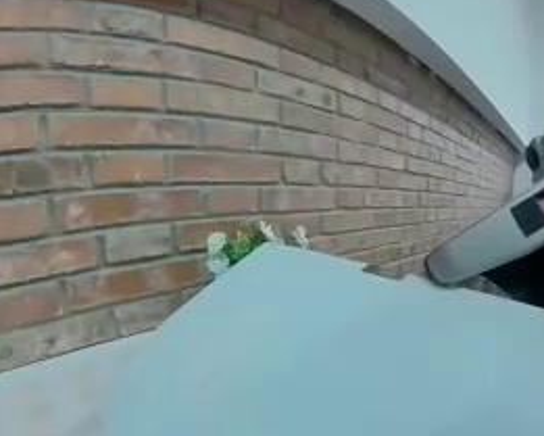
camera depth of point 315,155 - 736 mm
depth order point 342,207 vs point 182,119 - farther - point 342,207
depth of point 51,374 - 354 mm
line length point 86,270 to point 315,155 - 527 mm
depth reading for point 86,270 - 432 mm
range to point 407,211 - 1047 mm
